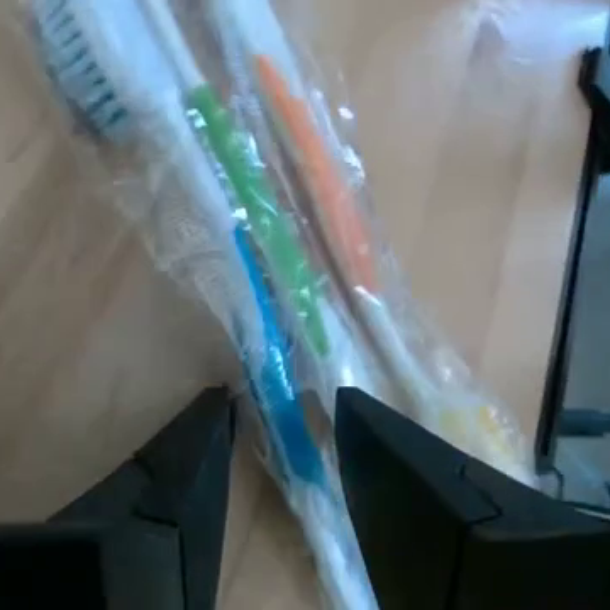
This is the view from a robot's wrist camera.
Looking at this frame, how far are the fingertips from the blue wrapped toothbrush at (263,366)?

0.008 m

